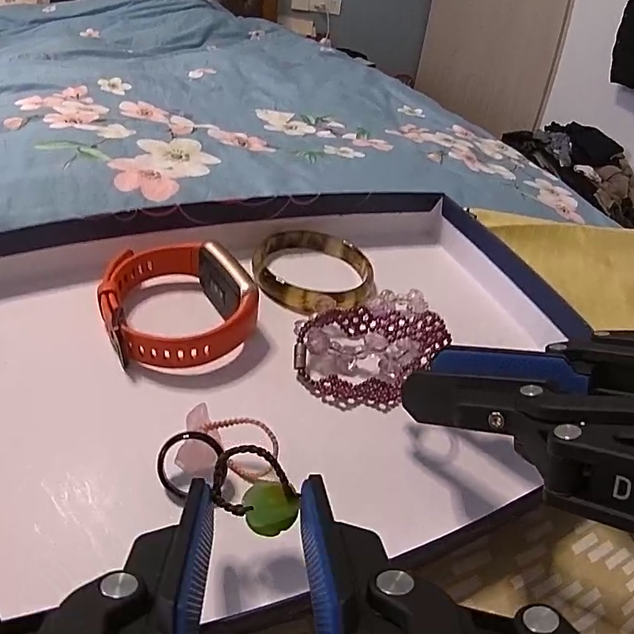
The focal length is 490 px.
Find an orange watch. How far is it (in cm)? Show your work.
Position in the image: (229, 285)
Endpoints: (101, 316), (258, 296)
Apparent size = √((258 - 101)² + (316 - 296)²) = 158 px
Actual size ≈ 6.2 cm
Distance = focal length · actual size / apparent size = 490 · 6.2 / 158 = 19.2 cm
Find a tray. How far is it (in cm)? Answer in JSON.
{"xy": [9, 481], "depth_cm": 14.8}
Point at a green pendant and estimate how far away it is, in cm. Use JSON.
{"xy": [272, 509], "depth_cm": 12.4}
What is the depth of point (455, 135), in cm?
78.9
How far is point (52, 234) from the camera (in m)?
0.211
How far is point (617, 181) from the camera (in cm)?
119.6
